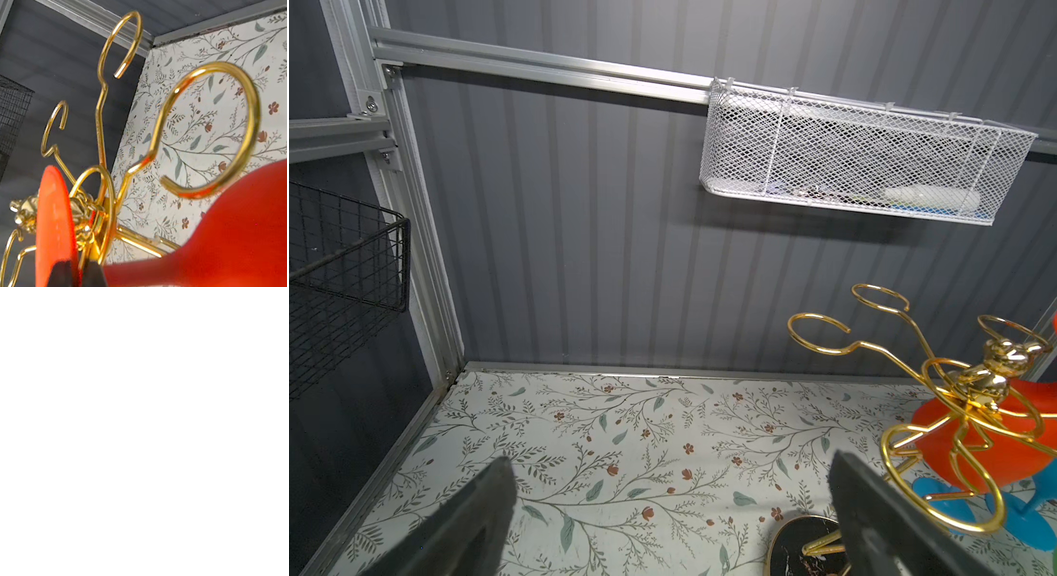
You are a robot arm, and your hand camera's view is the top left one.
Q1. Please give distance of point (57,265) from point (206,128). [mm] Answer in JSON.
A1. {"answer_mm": 519}

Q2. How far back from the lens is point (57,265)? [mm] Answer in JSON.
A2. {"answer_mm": 92}

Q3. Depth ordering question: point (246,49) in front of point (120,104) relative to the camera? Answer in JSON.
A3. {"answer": true}

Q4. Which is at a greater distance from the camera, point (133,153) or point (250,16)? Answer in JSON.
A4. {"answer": "point (133,153)"}

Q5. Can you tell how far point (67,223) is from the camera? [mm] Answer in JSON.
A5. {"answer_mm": 99}

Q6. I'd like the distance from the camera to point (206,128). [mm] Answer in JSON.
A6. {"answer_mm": 593}

